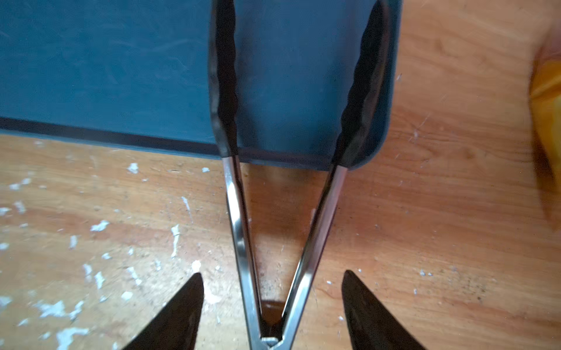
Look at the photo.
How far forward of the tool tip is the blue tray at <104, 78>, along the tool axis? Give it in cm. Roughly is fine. 8 centimeters
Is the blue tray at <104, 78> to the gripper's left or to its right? left
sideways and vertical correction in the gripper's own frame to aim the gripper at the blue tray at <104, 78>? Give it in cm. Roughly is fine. left 12 centimeters, up 8 centimeters
